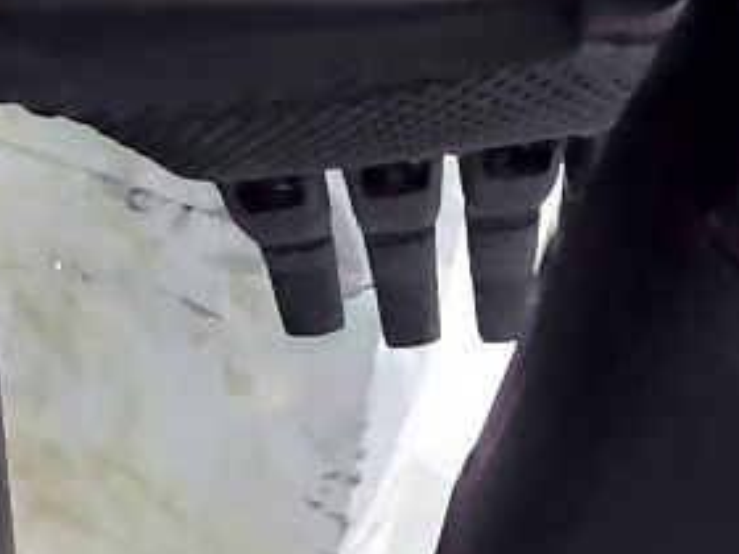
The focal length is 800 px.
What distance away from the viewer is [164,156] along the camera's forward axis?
95 millimetres

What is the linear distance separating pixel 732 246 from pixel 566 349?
14 mm

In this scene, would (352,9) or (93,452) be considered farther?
(93,452)

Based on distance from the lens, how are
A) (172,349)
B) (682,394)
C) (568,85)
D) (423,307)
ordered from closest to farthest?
(682,394) → (568,85) → (423,307) → (172,349)

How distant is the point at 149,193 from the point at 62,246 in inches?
1.83

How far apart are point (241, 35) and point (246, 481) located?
0.258 m

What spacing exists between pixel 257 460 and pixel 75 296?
8.4 cm

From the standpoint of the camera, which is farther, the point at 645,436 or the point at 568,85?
the point at 568,85

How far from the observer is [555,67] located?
75 millimetres

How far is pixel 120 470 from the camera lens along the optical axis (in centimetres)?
32.4

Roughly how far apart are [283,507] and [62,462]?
10.4 centimetres

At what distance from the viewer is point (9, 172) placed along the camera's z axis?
0.292 m

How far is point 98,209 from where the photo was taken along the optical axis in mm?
278

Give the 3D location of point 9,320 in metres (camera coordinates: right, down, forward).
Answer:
(-0.132, 0.018, 0.321)

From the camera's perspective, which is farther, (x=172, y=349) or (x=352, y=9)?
(x=172, y=349)

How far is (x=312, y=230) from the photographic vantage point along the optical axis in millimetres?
147

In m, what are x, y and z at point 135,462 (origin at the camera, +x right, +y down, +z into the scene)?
(-0.089, 0.073, 0.317)

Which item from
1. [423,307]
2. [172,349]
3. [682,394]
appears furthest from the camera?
[172,349]

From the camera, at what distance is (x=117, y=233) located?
0.912 feet

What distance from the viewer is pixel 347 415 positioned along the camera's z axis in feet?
0.863

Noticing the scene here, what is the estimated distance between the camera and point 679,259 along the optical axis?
4.6 centimetres

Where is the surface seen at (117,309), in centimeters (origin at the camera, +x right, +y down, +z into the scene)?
(-8.5, 1.3, 29.0)

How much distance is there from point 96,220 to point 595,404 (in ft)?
0.826
